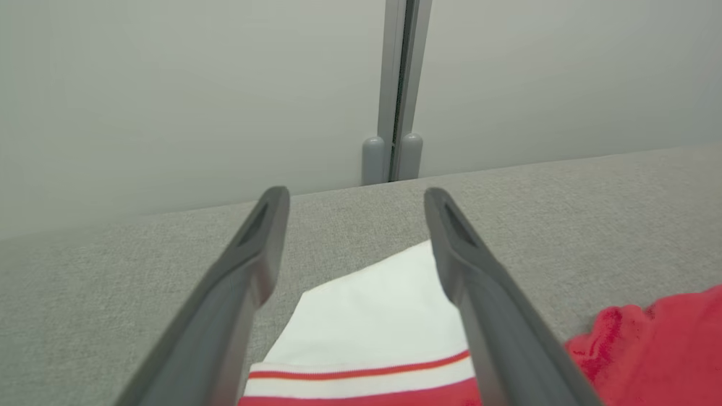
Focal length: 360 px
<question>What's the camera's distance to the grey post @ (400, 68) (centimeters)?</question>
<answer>~54.2cm</answer>
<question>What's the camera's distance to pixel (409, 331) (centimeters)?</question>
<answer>~21.3cm</answer>
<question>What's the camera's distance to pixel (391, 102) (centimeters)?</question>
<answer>~57.4cm</answer>
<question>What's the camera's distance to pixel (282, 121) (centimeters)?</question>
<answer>~56.0cm</answer>
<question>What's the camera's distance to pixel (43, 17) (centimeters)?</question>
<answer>~40.3cm</answer>
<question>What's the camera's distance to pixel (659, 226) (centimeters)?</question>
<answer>~28.6cm</answer>
